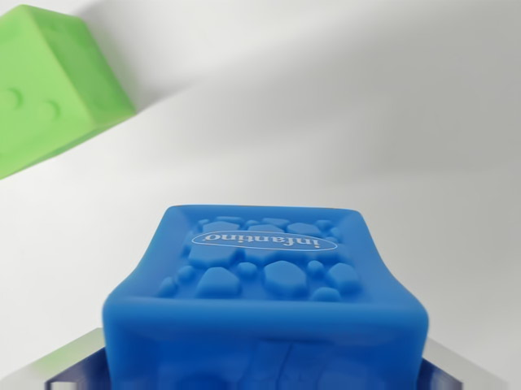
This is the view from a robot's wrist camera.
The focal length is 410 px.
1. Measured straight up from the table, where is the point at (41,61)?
5.1 centimeters
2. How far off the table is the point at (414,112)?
0.0 centimeters
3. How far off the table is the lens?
22.7 centimeters
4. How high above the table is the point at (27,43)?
5.1 centimeters
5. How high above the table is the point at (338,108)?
0.0 centimeters
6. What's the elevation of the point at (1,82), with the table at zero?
5.1 centimeters
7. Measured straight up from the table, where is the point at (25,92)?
5.1 centimeters
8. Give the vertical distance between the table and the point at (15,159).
5.2 centimeters
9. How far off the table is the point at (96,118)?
4.9 centimeters
